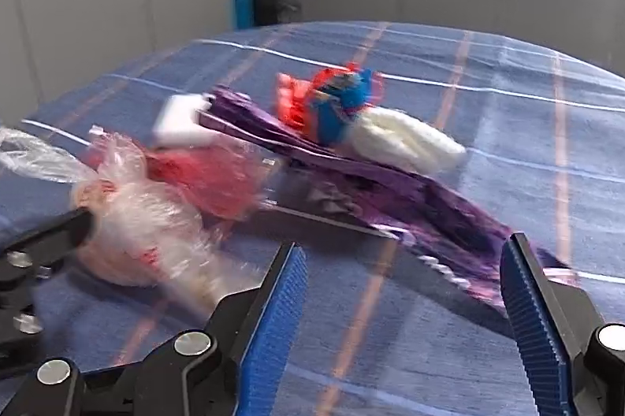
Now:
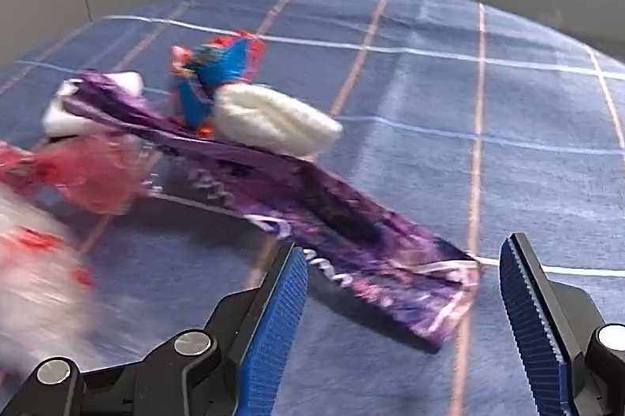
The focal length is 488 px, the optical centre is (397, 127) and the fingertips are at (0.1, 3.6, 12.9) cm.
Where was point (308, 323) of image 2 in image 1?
[428, 321]
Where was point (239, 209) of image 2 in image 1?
[365, 220]
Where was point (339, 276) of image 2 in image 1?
[457, 279]
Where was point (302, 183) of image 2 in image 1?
[425, 198]
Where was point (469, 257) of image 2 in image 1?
[567, 267]
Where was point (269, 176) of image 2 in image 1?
[394, 191]
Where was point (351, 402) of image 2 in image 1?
[472, 388]
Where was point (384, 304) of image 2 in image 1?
[497, 305]
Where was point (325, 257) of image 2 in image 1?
[446, 263]
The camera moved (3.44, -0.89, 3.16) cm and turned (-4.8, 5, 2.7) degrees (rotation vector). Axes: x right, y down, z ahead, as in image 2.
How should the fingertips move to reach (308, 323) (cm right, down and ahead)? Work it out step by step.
Same point in image 1: (428, 321)
Lens distortion: too large to triangulate
Depth by eye ≈ 17.8 cm
Right of the camera ≈ -3.5 cm
Down from the camera ≈ 7.7 cm
From the fingertips = (right, down, depth) − fingertips = (-3.5, 7.7, 17.8) − (0.1, 3.6, 12.9) = (-3.6, 4.1, 4.9) cm
Would the fingertips close on that exact spot? no
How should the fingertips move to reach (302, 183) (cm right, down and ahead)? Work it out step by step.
Same point in image 1: (425, 198)
Lens distortion: small
Without the rotation = (425, 198) rotated by (4.8, -5, -2.7) degrees = (385, 156)
Disparity in x = 385 − 302 = 83 px
Pixels from centre = 385 − 397 = -12 px
Depth = (focal length × move right − pixels from centre × move ahead) / disparity = (488 × 3.44 − (-12) × 3.16) / 83 = (1678.72 − (-37.92)) / 83 = 1716.64 / 83 = 20.7 cm
Right of the camera = (x − centre x) × depth / focal length = (302 − 397) × 20.7 / 488 = -4.0 cm
Down from the camera = (y − centre y) × depth / focal length = (183 − 127) × 20.7 / 488 = 2.4 cm
From the fingertips = (right, down, depth) − fingertips = (-4.0, 2.4, 20.7) − (0.1, 3.6, 12.9) = (-4.1, -1.2, 7.8) cm
Would the fingertips close on that exact spot? no
